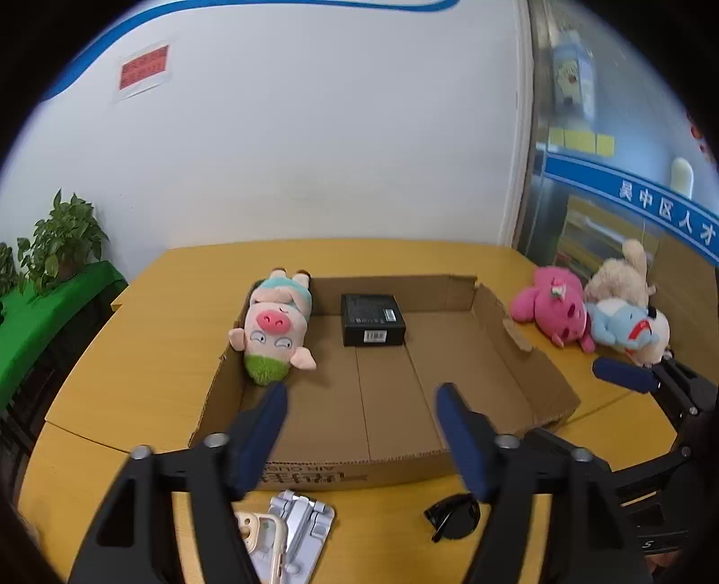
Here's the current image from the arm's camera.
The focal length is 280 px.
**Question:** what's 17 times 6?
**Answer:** 17 times 6 is 102.

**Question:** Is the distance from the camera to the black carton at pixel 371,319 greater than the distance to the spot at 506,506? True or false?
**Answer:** true

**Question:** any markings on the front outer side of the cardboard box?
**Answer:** Dark printed lettering, upside down

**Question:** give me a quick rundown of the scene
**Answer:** A shallow open cardboard box sits on a yellow wood-look table with a plush toy and a small box inside it. More plush toys are piled to the right by a glass panel, and a few small items lie in front of the box. There's a potted plant on the left and dark gripper parts in the foreground.

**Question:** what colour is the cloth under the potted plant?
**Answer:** Bright green

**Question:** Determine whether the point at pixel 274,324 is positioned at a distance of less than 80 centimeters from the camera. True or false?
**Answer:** true

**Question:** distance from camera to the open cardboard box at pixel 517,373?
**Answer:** 39.6 centimeters

